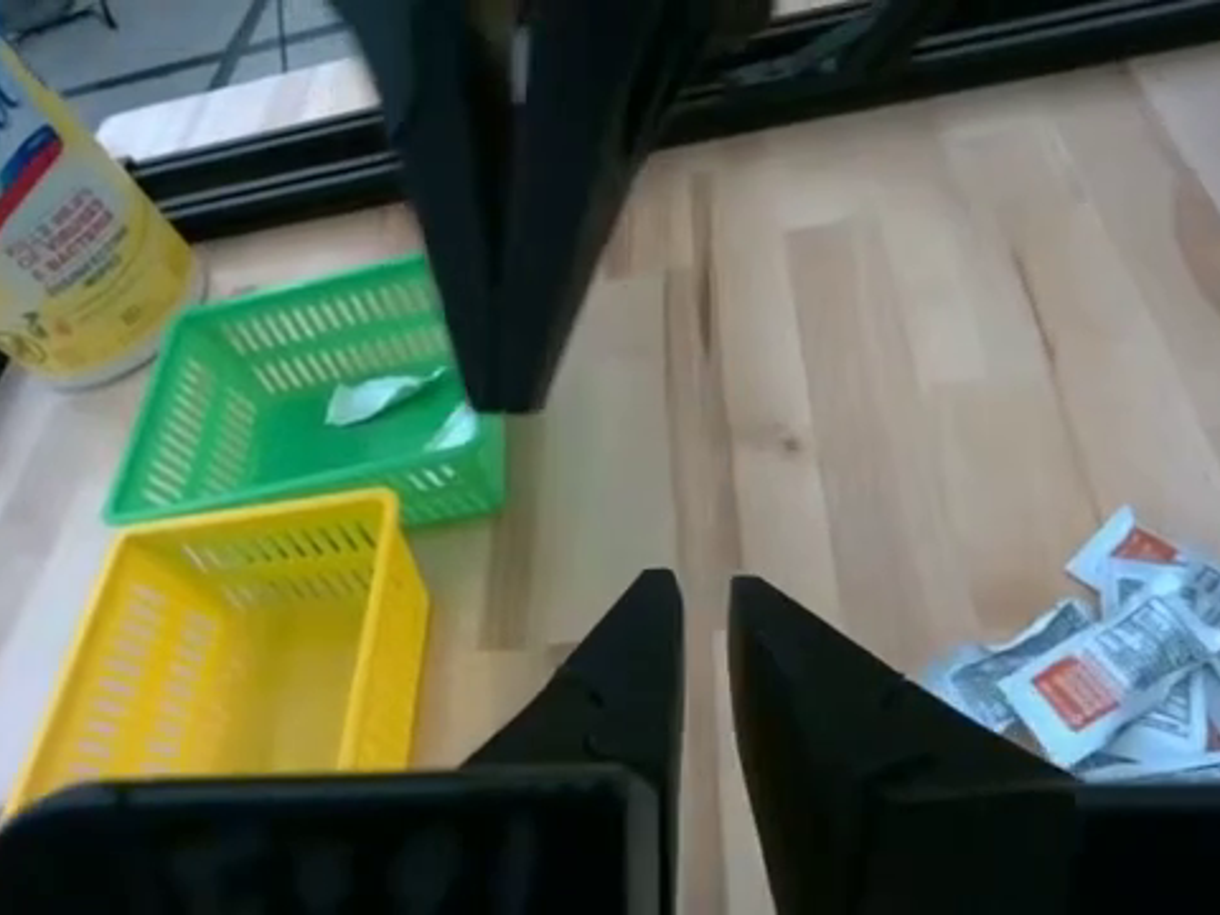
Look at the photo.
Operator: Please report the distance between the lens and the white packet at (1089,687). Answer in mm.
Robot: 235 millimeters.
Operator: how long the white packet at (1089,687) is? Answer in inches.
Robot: 2.3 inches.
